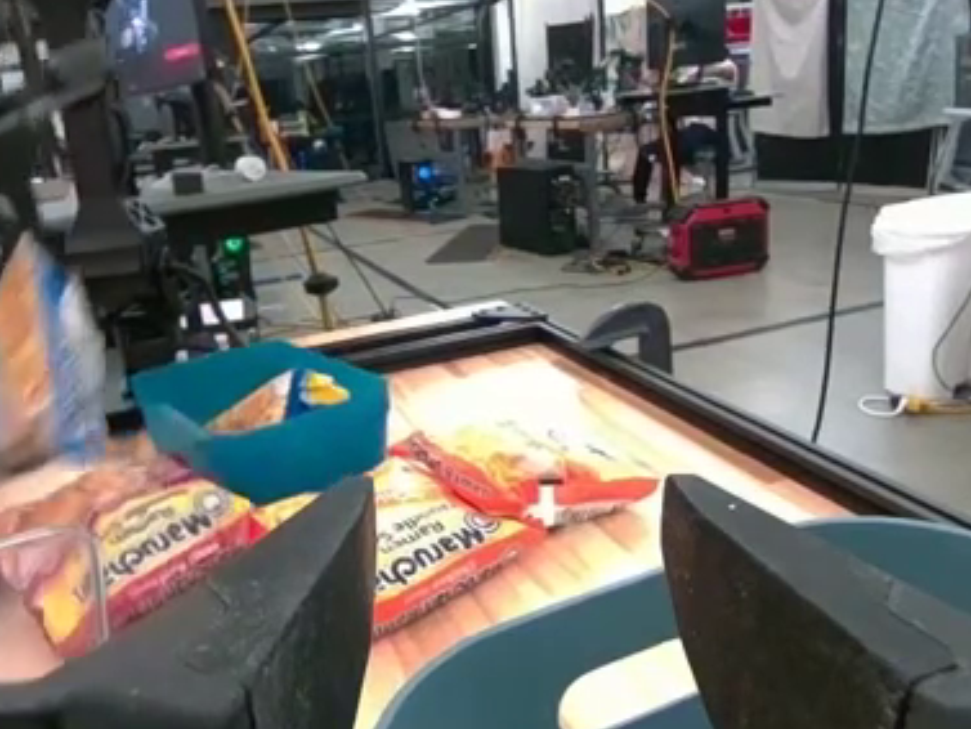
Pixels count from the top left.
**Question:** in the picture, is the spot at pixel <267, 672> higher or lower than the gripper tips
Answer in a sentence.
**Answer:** In the picture, the spot at pixel <267, 672> appears lower than the gripper tips.

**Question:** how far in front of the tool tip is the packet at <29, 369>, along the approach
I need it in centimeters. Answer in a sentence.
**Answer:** That'd be 31.3 centimetres.

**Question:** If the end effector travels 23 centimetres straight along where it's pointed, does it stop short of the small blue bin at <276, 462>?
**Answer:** yes

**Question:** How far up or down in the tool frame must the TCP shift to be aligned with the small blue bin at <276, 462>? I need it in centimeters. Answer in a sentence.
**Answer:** Move the gripper 18.5 centimetres down.

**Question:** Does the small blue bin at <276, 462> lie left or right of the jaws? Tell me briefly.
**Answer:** Easy: left.

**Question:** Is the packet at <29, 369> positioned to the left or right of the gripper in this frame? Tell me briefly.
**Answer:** From what I can see, left.

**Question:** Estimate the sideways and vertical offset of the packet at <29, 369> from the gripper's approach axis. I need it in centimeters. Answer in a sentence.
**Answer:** Go 23.4 centimetres left and 10.2 centimetres down.

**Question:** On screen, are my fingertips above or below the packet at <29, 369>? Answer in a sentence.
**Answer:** The fingertips appear below the packet at <29, 369> in the image.

